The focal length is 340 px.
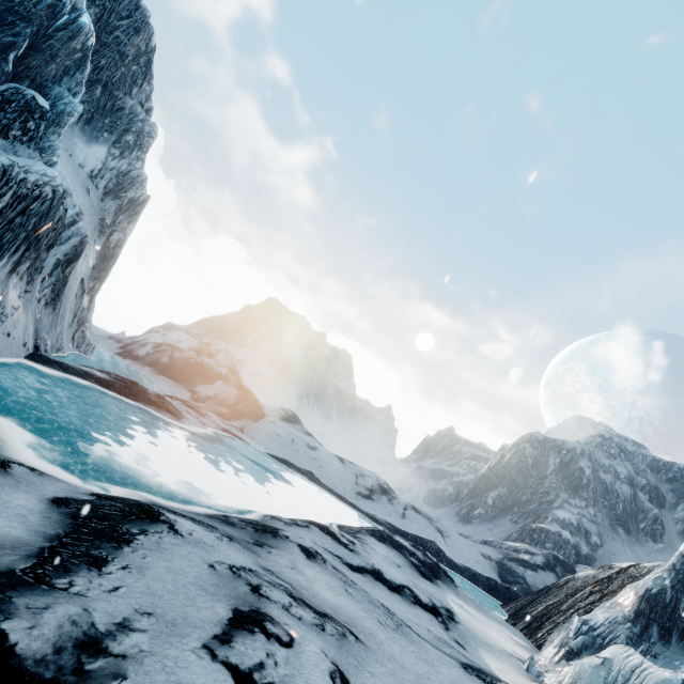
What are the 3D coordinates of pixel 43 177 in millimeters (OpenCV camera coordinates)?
(-9976, -5479, 11422)

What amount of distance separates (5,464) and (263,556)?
4291 mm

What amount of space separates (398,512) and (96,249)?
30923mm

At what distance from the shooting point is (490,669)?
852cm

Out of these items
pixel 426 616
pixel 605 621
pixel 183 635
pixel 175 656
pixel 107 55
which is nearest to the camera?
pixel 175 656

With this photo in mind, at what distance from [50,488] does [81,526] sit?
1.60m

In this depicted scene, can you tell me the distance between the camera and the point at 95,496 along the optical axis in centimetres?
574

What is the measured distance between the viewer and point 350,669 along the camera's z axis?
12.2 ft

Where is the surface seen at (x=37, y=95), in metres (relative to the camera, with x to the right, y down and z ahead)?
(-10.76, -8.72, 12.10)

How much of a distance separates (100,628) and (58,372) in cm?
1452

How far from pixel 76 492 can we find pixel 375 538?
1231 cm

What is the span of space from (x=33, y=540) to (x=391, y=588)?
9.52 metres

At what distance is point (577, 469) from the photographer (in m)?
51.1

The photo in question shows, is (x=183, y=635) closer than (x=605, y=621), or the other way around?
(x=183, y=635)

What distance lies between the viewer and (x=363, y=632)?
5195mm

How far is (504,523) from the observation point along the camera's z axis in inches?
1821

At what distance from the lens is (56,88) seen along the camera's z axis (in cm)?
1275

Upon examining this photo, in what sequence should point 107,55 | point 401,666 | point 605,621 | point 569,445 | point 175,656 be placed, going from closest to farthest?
point 175,656
point 401,666
point 605,621
point 107,55
point 569,445

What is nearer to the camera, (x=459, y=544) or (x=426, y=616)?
(x=426, y=616)

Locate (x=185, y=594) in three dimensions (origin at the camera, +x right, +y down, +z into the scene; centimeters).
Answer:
(-165, 266, 360)

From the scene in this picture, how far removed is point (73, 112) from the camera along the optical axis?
13312 millimetres

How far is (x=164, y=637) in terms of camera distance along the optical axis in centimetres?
288

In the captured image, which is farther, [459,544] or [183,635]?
[459,544]
